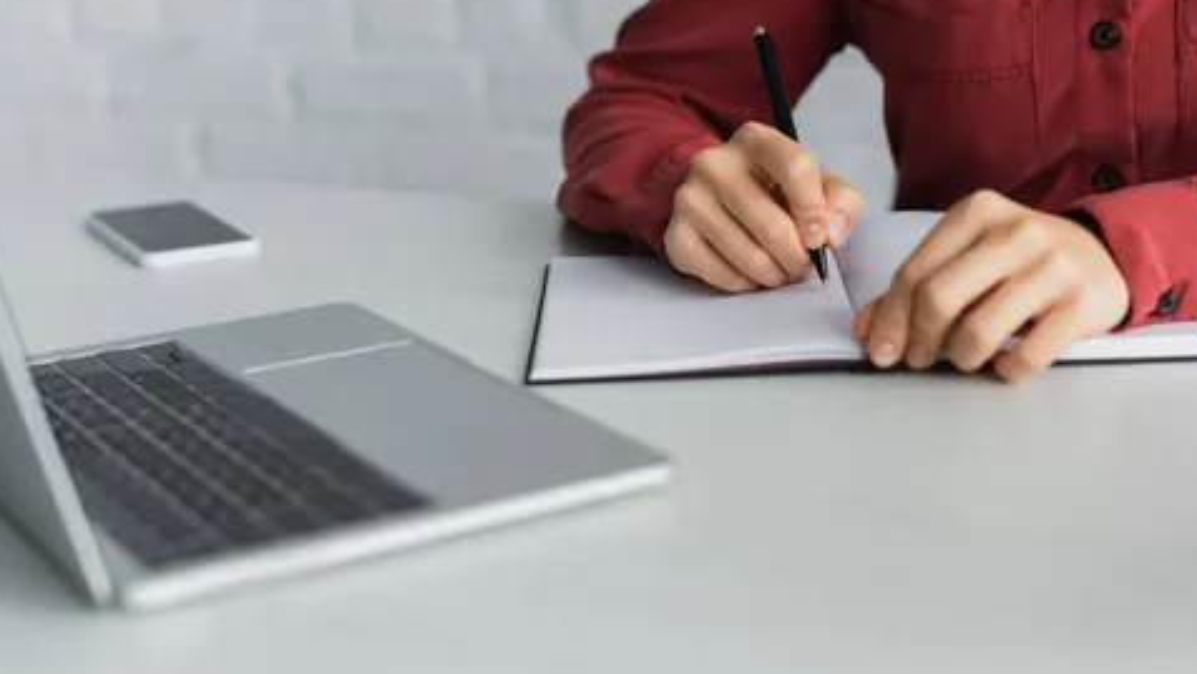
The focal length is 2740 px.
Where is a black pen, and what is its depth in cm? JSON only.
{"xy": [783, 116], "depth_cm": 121.3}
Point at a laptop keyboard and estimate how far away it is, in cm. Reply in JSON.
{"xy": [199, 458], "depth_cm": 94.9}
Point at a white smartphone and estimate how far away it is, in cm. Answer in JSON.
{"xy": [169, 235], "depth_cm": 130.5}
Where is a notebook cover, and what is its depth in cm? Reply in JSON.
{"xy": [790, 368], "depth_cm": 107.0}
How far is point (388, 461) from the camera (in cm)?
93.6
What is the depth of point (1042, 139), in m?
1.367
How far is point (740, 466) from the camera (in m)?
0.970
